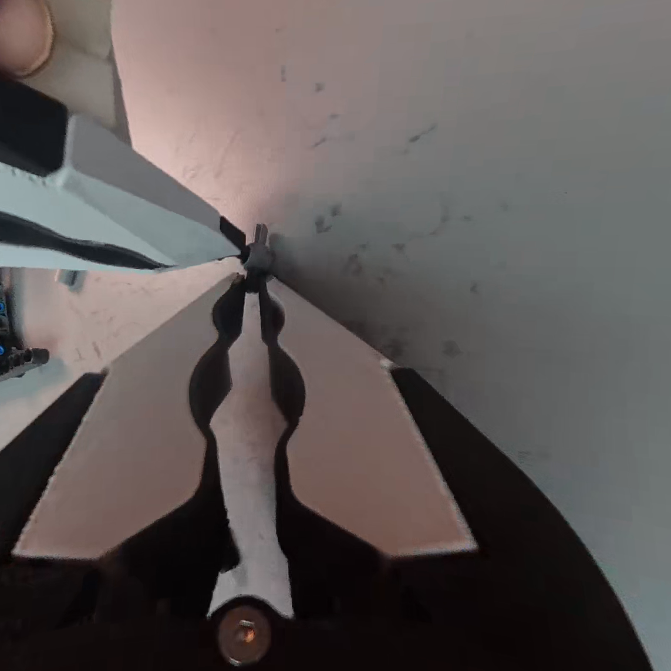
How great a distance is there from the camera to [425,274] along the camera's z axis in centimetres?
13.3

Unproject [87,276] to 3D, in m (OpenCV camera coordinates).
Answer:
(-0.109, -0.026, 0.192)

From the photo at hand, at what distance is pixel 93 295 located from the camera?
0.617 ft

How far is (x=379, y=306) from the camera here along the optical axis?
137mm

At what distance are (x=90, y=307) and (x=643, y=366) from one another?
0.613ft

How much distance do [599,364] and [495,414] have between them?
0.024 metres

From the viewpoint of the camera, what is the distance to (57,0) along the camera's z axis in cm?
9.1

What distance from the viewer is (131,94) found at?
0.196 meters

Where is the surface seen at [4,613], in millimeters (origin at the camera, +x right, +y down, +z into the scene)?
(-40, 34, 52)

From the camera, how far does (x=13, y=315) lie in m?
0.211

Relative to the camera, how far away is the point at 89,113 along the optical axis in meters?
0.094

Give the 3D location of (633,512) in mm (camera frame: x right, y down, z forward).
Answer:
(60, 36, 109)

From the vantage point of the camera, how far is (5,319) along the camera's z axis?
206 mm

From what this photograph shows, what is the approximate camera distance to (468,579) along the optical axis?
65mm

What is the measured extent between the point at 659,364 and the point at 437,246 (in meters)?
0.055
